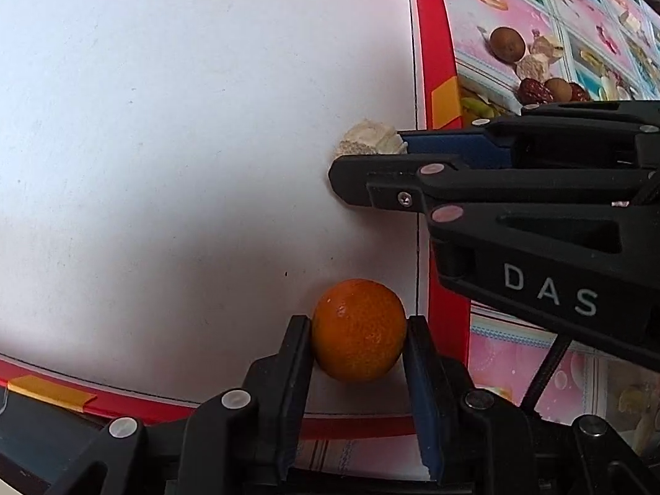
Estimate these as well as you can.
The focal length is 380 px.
If I'm looking through this camera, how far away is the orange, in mm? Answer: 105 mm
What's the camera's distance to the red-rimmed white box at (112, 122), in mm? Answer: 119 mm
Would a ruler show the orange as wider than 17 mm? Answer: yes
